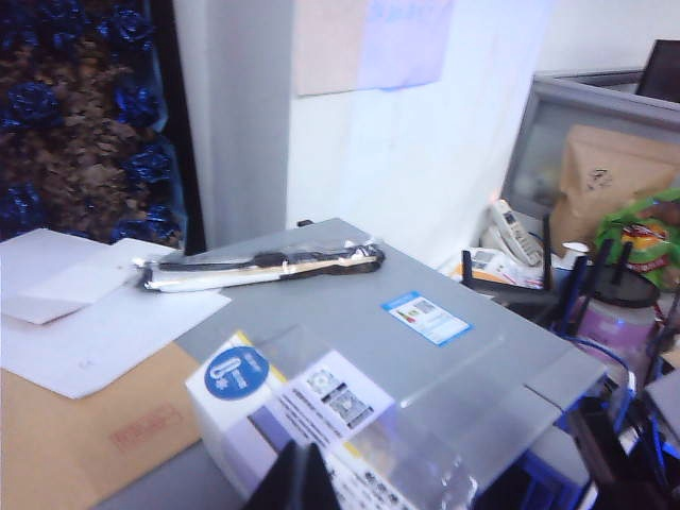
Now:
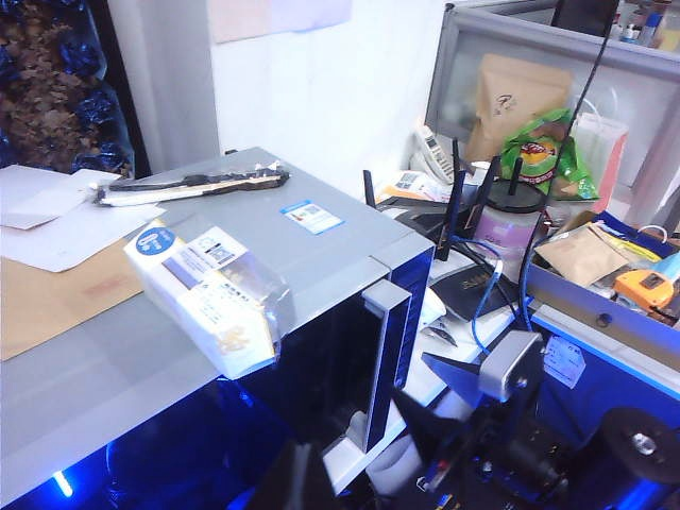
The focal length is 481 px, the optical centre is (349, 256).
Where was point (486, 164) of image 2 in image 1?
[581, 246]
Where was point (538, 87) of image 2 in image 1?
[641, 162]
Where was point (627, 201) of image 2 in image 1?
out of view
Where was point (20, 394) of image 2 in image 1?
out of view
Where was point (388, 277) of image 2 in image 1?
[559, 423]
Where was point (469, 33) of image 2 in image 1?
[550, 103]
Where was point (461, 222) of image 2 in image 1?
[558, 314]
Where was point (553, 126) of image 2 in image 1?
[665, 207]
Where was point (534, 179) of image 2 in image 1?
[640, 266]
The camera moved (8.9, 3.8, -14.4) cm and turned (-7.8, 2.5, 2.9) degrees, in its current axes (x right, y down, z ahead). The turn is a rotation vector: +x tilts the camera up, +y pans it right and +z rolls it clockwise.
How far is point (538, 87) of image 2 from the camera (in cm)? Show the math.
In image 1: (641, 162)
Lens distortion: small
With the camera's turn undone = (641, 162) rotated by (7.8, -2.5, -2.9) degrees = (617, 80)
Disparity in x = 617 − 538 = 79 px
Pixels from centre = 617 − 349 = 268 px
Depth = (focal length × move right − pixels from centre × move ahead) ÷ disparity = (481 × 8.9 − 268 × (-14.4)) ÷ 79 = (4280.9 − (-3859.2)) ÷ 79 = 8140.1 ÷ 79 = 103.0 cm
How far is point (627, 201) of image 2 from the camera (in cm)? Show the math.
In image 1: out of view, so can't triangulate
Depth by eye ≈ 110.1 cm
